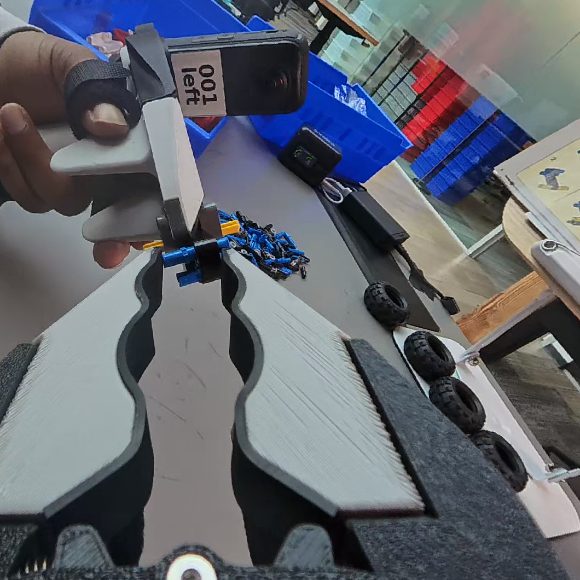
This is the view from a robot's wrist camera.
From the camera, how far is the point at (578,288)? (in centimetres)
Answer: It's 43.4 cm away.
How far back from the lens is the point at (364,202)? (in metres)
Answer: I'd say 0.711 m.
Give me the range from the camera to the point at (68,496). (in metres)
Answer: It's 0.059 m away.
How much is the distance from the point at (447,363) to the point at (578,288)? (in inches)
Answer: Estimated: 5.0 in.
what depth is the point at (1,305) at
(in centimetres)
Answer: It's 22.2 cm away.
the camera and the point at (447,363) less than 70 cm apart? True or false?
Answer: true
